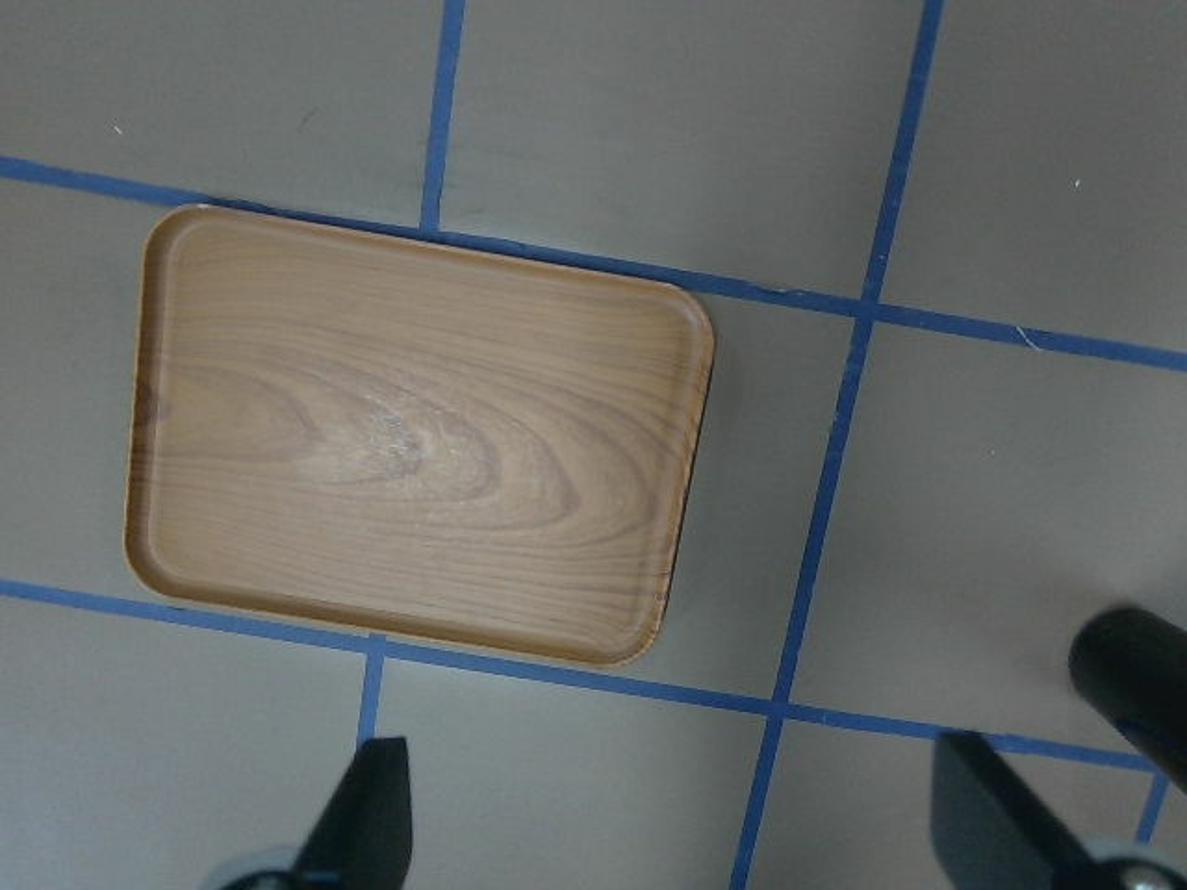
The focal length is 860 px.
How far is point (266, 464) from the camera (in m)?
0.488
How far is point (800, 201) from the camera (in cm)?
46.1
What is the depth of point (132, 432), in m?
0.482
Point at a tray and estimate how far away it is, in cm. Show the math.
Location: (405, 436)
Opposite edges: (135, 392), (686, 481)
Size in the image = √((686 - 135)² + (481 - 392)²) = 558 px
Real size ≈ 31.3 cm
Distance = focal length × real size / size in the image = 860 × 31.3 / 558 = 48.2 cm
